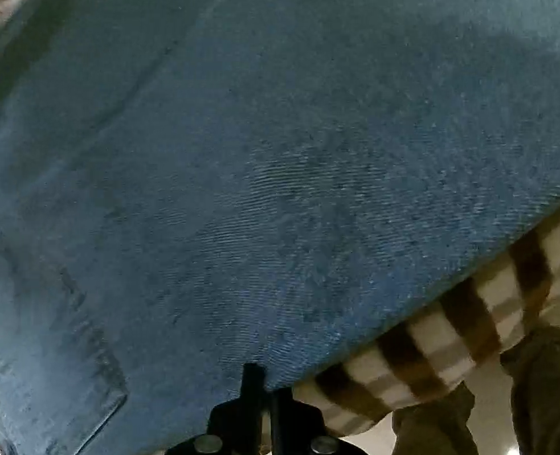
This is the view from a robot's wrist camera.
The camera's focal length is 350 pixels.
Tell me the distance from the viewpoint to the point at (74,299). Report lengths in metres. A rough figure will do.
0.14 metres
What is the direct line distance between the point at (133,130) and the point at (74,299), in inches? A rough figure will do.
3 inches
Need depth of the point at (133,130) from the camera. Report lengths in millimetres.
138 millimetres
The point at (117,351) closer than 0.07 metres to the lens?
No
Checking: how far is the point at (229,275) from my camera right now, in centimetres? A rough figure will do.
12 centimetres
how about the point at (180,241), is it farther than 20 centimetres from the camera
No
